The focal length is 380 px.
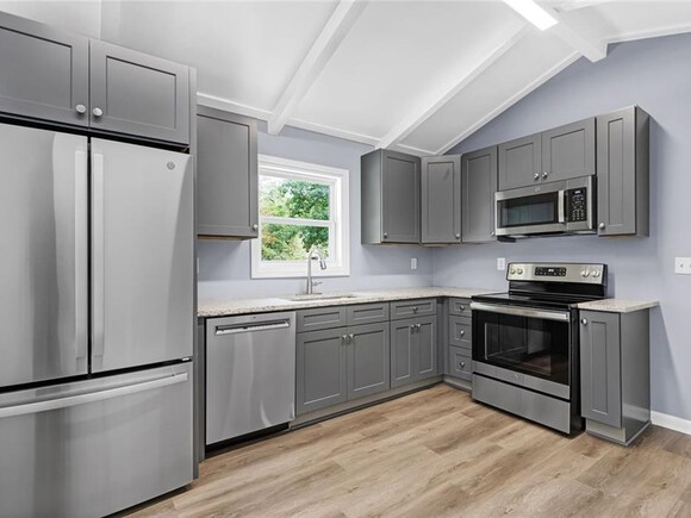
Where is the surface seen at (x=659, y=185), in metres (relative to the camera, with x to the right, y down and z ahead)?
(2.36, -0.56, 2.93)

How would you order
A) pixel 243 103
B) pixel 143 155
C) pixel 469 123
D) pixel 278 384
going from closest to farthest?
pixel 143 155 < pixel 278 384 < pixel 243 103 < pixel 469 123

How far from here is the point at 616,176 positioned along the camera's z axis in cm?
285

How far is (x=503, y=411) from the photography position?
315cm

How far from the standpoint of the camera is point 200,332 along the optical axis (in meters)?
2.30

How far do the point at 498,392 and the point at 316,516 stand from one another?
192 centimetres

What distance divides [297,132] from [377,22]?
119 centimetres

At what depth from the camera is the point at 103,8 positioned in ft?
7.22

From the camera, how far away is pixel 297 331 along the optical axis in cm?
276

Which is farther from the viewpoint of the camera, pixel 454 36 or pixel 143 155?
pixel 454 36

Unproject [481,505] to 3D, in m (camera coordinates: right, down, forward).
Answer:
(0.69, 1.26, 1.95)

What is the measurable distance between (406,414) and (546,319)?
4.26 ft

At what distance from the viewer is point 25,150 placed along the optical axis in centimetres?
159

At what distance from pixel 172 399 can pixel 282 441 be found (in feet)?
3.14

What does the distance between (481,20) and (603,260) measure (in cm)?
214

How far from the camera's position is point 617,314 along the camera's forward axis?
8.45ft

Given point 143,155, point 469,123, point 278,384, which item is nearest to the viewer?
point 143,155

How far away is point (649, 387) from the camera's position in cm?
297

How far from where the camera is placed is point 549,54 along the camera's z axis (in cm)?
327

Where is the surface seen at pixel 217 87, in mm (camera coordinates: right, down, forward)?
(-1003, -1338, 2911)

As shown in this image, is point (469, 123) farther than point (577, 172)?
Yes

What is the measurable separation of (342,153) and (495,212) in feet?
5.27

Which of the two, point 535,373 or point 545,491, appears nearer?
point 545,491
